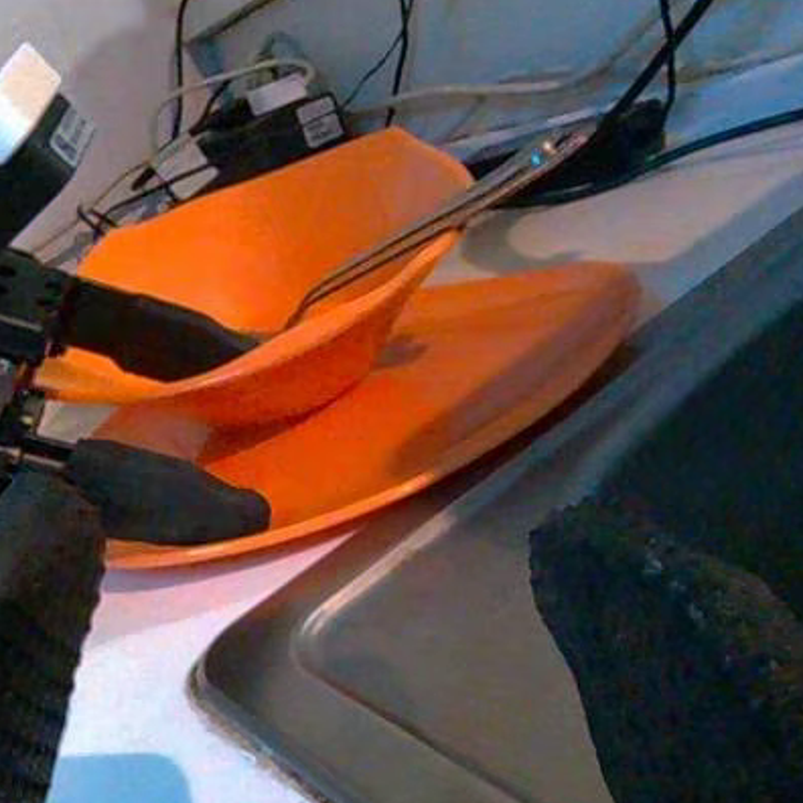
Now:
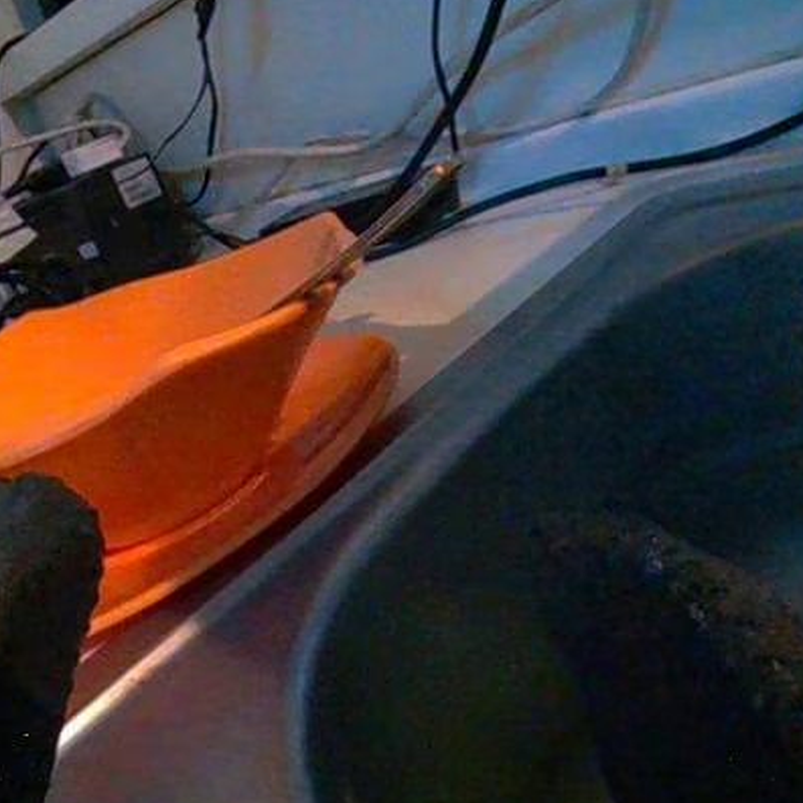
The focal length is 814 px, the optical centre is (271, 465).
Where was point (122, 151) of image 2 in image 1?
[306, 90]
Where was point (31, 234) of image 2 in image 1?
[213, 172]
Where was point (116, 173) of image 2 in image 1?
[300, 112]
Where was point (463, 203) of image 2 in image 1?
[670, 144]
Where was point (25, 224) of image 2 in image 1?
[209, 163]
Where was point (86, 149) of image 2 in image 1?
[269, 88]
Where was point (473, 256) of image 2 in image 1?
[689, 195]
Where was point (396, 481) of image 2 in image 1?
[636, 401]
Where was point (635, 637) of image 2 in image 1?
on the gripper
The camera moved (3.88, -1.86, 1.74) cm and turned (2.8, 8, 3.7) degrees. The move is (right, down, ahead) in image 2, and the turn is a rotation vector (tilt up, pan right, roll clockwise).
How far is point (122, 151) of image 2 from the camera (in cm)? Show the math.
In image 1: (306, 90)
Lens distortion: small
Without the rotation = (306, 90) rotated by (-2.8, -8, -3.7) degrees = (170, 137)
Shift in x = 170 - 122 = 48 px
Pixels from centre = 170 - 271 = -101 px
Depth = (focal length * move right - pixels from centre * move ahead) / shift = (814 * 3.88 - (-101) * 1.74) / 48 = (3158.32 - (-175.74)) / 48 = 3334.06 / 48 = 69.5 cm
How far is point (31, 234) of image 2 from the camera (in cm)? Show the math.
In image 1: (213, 172)
Lens distortion: small
Without the rotation = (213, 172) rotated by (-2.8, -8, -3.7) degrees = (81, 219)
Shift in x = 81 - 31 = 50 px
Pixels from centre = 81 - 271 = -190 px
Depth = (focal length * move right - pixels from centre * move ahead) / shift = (814 * 3.88 - (-190) * 1.74) / 50 = (3158.32 - (-330.6)) / 50 = 3488.92 / 50 = 69.8 cm
